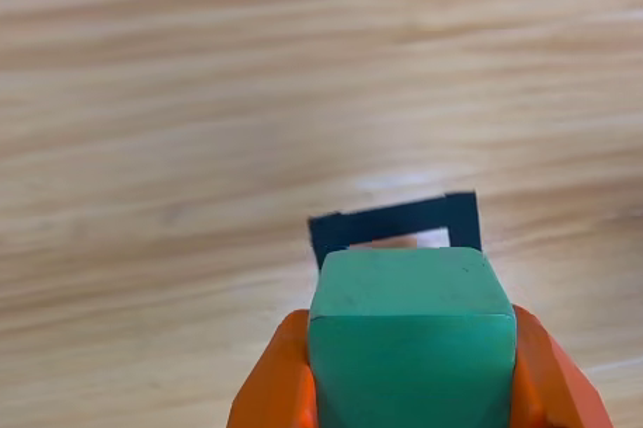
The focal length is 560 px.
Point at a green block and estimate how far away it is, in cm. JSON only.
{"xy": [410, 326], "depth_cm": 11.5}
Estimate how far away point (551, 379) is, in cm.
11.0
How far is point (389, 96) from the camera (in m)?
0.319
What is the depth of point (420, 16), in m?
0.311
